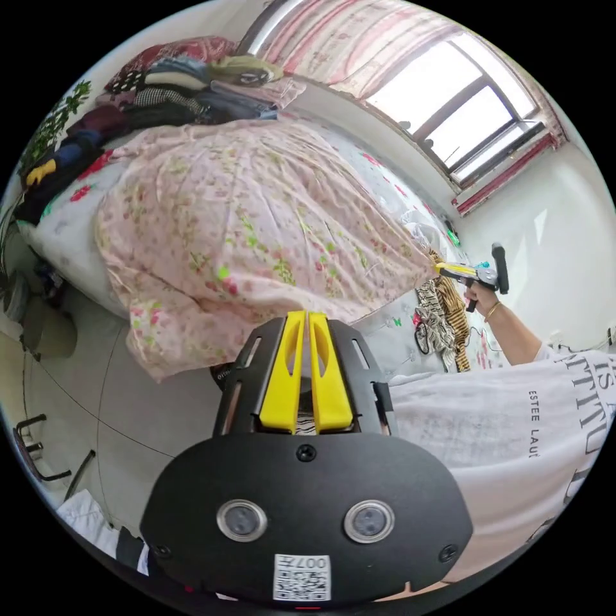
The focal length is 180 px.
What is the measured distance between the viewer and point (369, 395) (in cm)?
6.8

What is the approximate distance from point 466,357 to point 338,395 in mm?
797

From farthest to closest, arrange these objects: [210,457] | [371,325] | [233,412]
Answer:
[371,325], [233,412], [210,457]

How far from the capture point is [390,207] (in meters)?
0.77

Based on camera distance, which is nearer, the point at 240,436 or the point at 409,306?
the point at 240,436

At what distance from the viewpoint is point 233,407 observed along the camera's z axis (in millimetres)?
63

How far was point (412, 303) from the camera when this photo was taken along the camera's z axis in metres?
0.50

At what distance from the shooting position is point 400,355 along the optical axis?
395 millimetres

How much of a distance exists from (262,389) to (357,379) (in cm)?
4.1

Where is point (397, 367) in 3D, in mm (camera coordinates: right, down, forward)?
(206, 127, 380)

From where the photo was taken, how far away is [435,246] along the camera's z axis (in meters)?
0.69

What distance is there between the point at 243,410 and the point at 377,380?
0.06 m

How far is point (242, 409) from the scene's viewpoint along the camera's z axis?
0.06m

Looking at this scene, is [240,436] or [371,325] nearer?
[240,436]

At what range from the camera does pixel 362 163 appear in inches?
36.28

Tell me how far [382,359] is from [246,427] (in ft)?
1.19

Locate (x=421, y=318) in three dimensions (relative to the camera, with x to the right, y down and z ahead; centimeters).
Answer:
(34.8, 1.8, 49.4)

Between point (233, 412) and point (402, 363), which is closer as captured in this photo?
point (233, 412)

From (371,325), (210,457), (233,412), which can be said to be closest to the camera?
(210,457)

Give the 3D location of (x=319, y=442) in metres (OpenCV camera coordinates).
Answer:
(0.003, 0.041, 0.049)

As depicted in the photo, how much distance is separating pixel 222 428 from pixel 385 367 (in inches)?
14.74

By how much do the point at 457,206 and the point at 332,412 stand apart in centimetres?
240.5

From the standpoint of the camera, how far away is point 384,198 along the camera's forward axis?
2.549 ft
